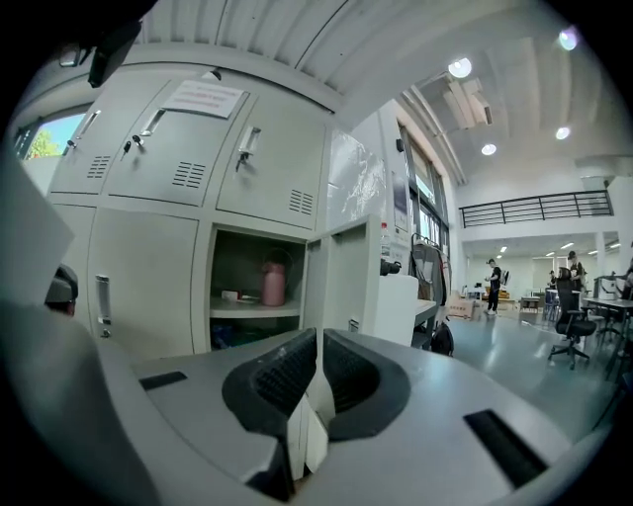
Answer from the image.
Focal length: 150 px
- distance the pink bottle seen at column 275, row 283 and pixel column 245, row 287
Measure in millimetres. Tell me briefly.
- 219 mm or so.
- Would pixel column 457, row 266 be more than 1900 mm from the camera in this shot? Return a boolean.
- true
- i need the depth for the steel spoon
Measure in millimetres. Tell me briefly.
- I don't see the steel spoon anywhere in the frame.
